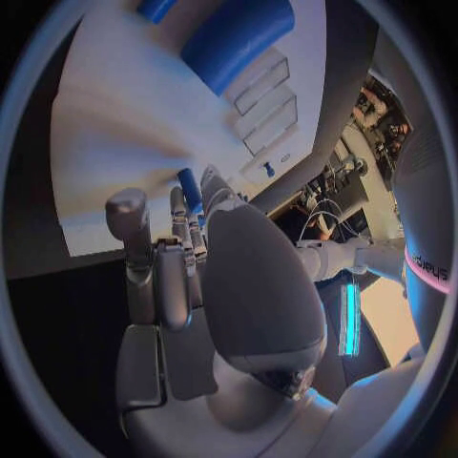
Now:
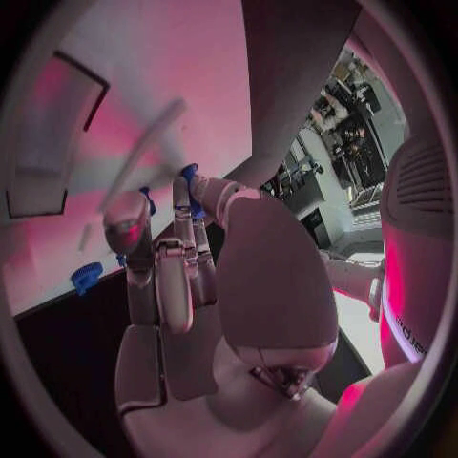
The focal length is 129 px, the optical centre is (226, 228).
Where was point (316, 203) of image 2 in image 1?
[360, 203]
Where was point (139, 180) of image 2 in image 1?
[269, 157]
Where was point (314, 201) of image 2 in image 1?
[358, 201]
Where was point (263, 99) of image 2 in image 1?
[322, 121]
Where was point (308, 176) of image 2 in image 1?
[352, 176]
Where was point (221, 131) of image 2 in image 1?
[303, 138]
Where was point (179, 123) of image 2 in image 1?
[292, 134]
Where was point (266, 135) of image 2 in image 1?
[321, 140]
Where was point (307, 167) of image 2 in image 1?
[351, 166]
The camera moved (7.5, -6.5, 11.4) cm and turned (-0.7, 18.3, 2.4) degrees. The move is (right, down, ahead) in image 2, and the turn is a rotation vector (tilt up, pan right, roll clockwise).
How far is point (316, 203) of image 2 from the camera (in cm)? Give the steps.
In image 1: (360, 203)
Lens distortion: too large to triangulate
Depth ~ 118.6 cm
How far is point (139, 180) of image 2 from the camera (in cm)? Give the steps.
In image 1: (269, 157)
Lens distortion: too large to triangulate
Depth ~ 9.0 cm
